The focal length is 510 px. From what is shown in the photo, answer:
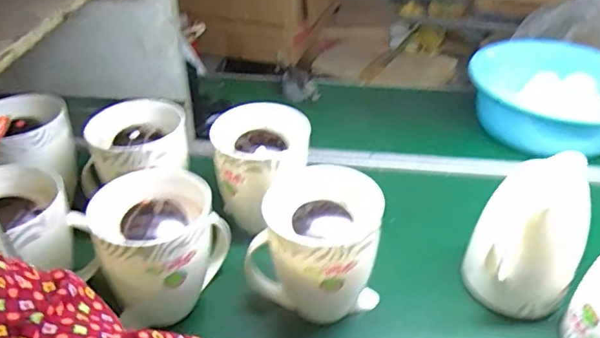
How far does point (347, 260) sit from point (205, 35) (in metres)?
0.67

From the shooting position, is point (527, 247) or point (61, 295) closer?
point (61, 295)

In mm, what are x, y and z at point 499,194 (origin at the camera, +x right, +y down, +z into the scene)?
(276, 35, 709)

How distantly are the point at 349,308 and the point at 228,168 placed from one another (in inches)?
9.87

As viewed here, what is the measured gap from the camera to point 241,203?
0.72 meters

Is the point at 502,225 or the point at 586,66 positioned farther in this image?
the point at 586,66

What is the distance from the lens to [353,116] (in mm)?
1130

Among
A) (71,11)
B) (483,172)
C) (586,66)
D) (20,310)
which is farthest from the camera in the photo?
(586,66)

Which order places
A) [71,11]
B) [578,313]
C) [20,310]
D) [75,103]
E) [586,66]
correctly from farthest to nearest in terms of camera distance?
1. [586,66]
2. [75,103]
3. [578,313]
4. [71,11]
5. [20,310]

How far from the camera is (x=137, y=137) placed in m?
0.69

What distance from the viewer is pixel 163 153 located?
0.68 m

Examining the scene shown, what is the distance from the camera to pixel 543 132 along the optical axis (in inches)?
39.83

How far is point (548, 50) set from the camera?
1111 mm

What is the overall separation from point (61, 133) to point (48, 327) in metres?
0.44

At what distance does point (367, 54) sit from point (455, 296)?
771 millimetres

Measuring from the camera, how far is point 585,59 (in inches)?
43.89

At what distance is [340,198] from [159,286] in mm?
245

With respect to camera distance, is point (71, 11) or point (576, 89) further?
point (576, 89)

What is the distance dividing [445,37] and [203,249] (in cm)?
206.0

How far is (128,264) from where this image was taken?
0.57 metres

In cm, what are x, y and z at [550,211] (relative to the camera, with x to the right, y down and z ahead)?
(31.4, 5.2, 64.1)

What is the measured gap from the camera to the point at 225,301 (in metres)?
0.72

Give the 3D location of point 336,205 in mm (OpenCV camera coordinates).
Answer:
(47, 47, 660)
